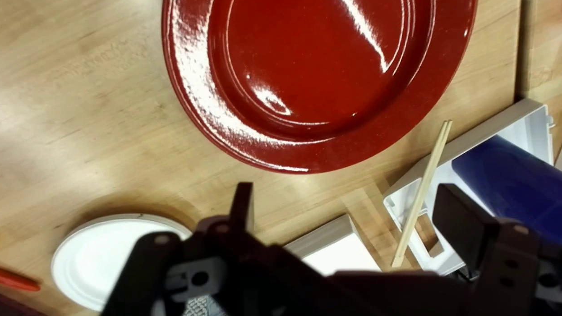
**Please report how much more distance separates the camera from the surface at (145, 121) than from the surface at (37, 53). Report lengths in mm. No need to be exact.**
47 mm

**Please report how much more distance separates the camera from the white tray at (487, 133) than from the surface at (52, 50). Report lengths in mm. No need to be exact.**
116 mm

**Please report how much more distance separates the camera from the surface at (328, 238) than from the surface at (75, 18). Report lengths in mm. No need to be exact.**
157 mm

